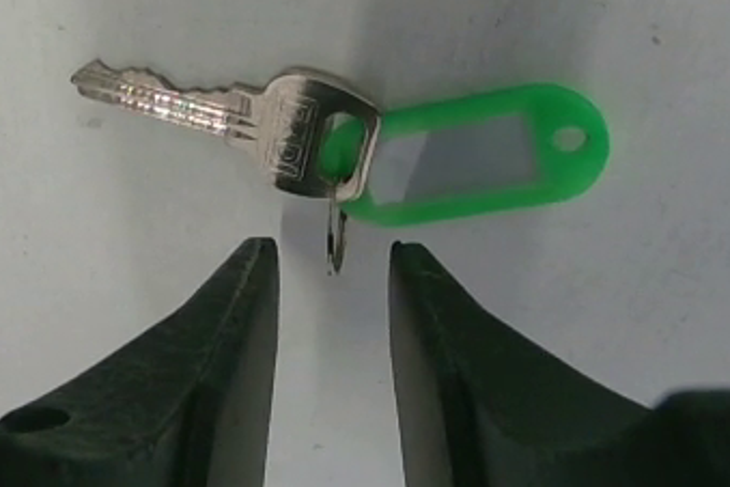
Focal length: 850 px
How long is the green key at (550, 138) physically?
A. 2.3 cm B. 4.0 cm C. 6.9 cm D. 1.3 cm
B.
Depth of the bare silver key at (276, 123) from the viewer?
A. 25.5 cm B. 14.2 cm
B.
